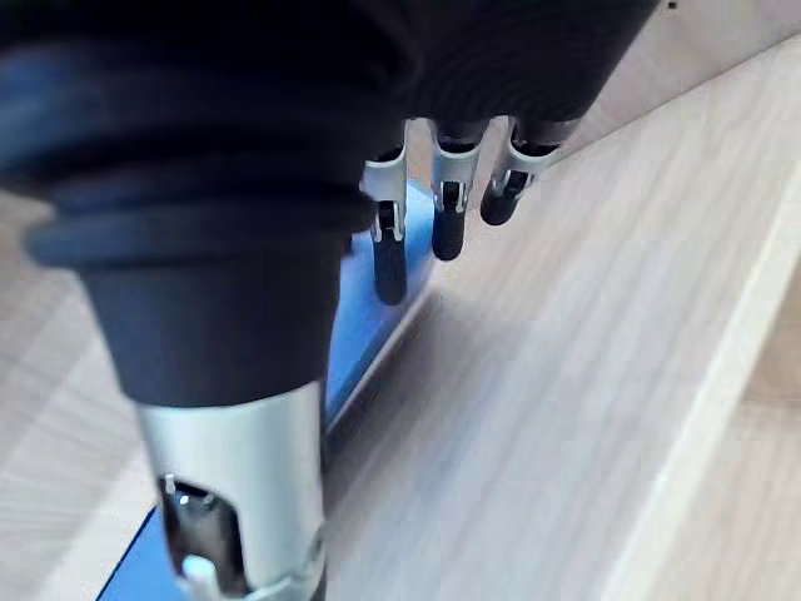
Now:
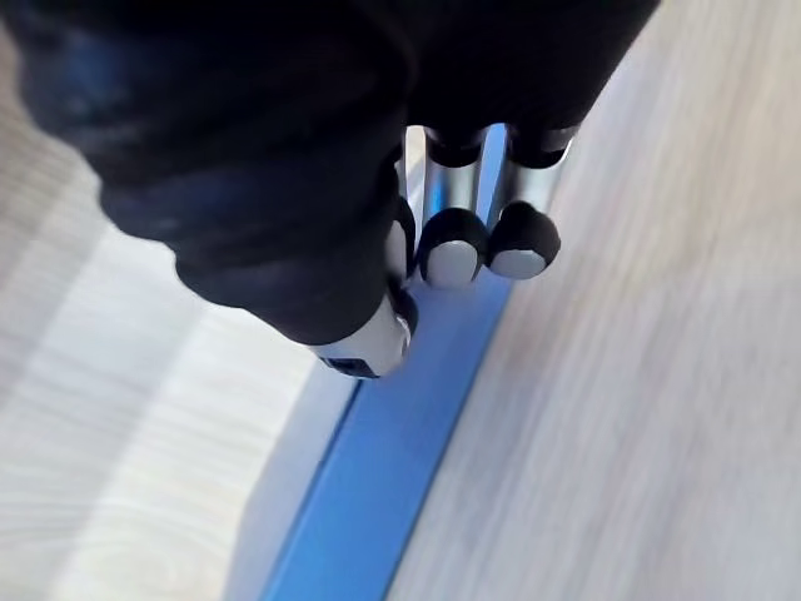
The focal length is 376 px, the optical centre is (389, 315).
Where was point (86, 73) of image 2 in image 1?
on the gripper
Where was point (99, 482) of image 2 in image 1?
[112, 492]
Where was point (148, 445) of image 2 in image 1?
hidden
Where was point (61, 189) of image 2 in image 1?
hidden
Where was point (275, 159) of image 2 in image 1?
on the gripper
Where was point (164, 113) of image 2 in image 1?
on the gripper
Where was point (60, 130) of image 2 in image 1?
on the gripper
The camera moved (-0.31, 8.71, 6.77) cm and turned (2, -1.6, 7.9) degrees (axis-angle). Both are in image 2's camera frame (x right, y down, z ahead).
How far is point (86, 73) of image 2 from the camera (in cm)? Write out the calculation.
In image 1: it moves with the camera, so can't triangulate
Estimated depth ≈ 4.0 cm
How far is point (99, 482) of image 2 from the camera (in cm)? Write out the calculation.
In image 1: (112, 492)
Lens distortion: small
With the camera's turn undone = (112, 492) rotated by (-2, 1.6, -7.9) degrees = (150, 541)
Shift in y = 541 - 482 = 59 px
Pixels from centre = 541 - 315 = 226 px
Depth = (focal length * move down - pixels from centre * move ahead) / shift = (376 * 8.71 - 226 * 6.77) / 59 = (3274.96 - 1530.02) / 59 = 1744.94 / 59 = 29.6 cm
